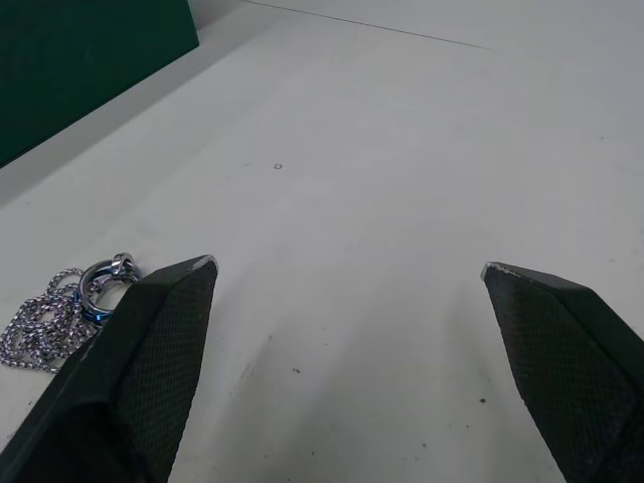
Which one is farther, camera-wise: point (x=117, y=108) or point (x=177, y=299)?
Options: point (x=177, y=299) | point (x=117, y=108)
point (x=117, y=108)

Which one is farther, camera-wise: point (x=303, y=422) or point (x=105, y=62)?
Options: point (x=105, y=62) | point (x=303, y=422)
point (x=105, y=62)

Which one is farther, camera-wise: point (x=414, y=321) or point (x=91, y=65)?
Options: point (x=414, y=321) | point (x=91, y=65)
point (x=91, y=65)

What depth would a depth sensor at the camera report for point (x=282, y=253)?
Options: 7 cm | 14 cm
14 cm

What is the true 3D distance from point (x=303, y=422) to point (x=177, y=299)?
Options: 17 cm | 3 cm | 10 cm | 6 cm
6 cm

